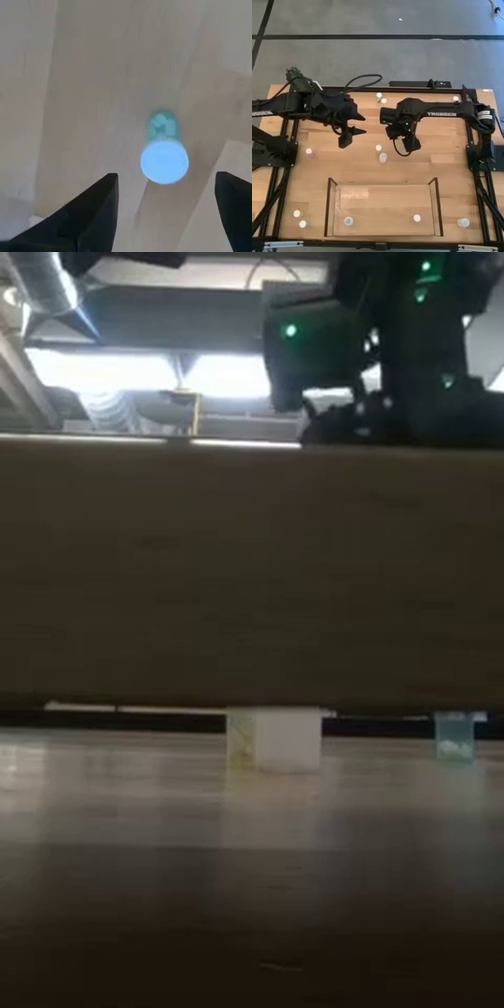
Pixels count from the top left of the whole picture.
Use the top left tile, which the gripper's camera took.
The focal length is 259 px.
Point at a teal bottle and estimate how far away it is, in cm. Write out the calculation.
Position in the image: (165, 160)
Opposite edges: (145, 146), (184, 146)
Size in the image = 184 - 145 = 39 px
Real size: about 2.1 cm
Depth = focal length * real size / size in the image = 259 * 2.1 / 39 = 13.9 cm
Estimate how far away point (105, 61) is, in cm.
18.1
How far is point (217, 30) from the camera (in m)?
0.170
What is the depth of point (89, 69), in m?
0.184
